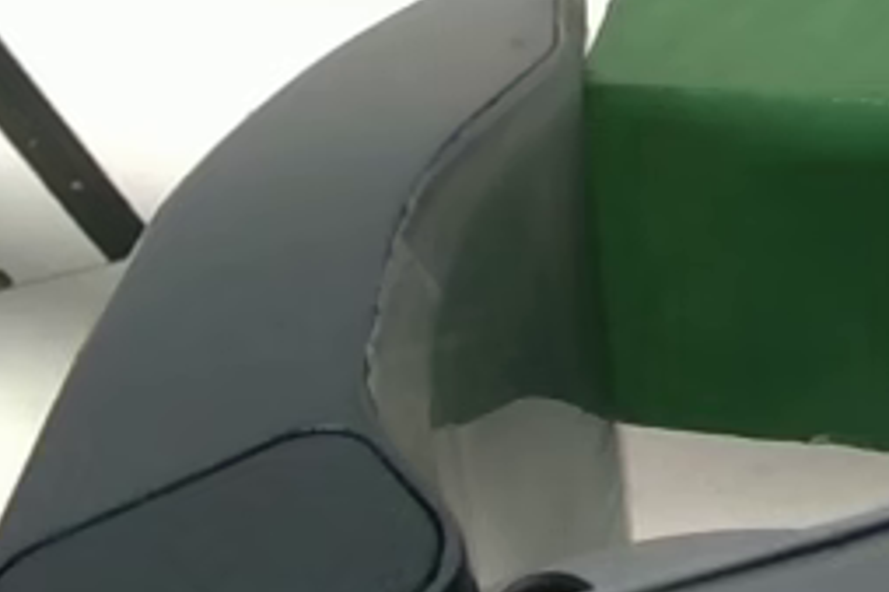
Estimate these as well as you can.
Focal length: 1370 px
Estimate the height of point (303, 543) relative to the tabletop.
18 cm.
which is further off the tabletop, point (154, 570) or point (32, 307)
Point (154, 570).
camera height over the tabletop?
22 cm.
